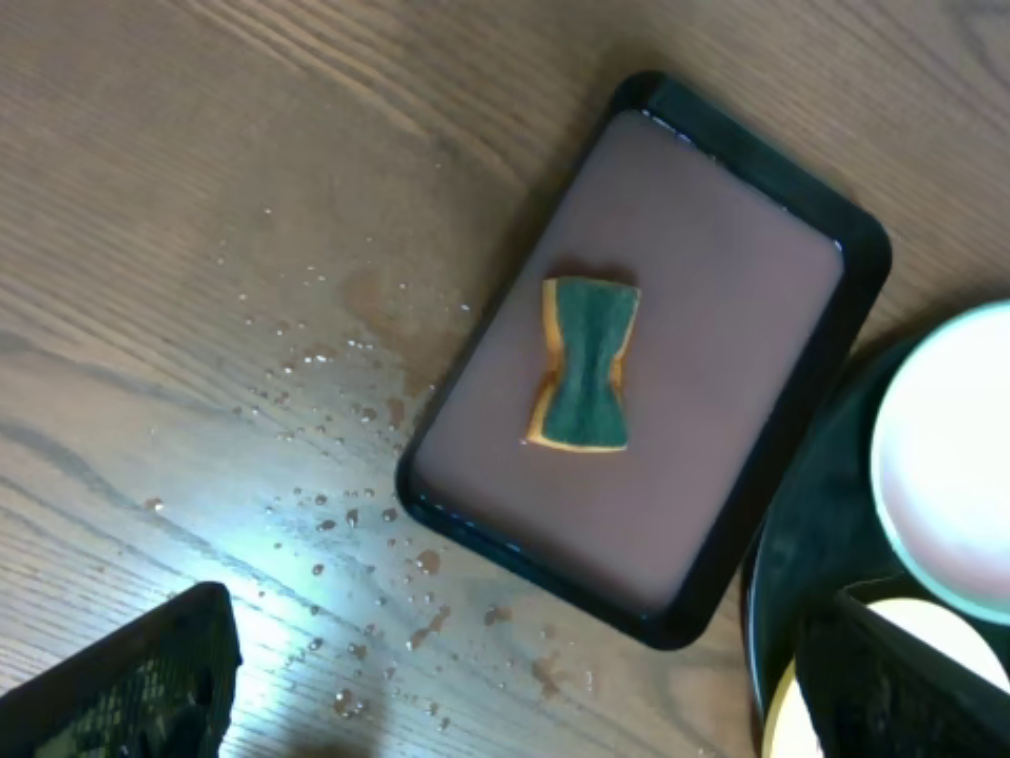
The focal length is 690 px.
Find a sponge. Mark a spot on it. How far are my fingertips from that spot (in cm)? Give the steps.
Where the fingertips would meet: at (511, 622), depth ≈ 9.5 cm
Sponge: at (590, 306), depth ≈ 36.7 cm
Forward = object depth - fingertip depth = 36.7 - 9.5 = 27.2 cm
Right of the fingertips ≈ 4.0 cm
Down from the fingertips ≈ -7.3 cm
Distance = √(forward² + right² + down²) = √(27.2² + 4.0² + (-7.3)²) = 28.4 cm
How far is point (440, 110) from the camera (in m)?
0.38
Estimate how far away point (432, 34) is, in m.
0.38
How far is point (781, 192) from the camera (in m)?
0.41
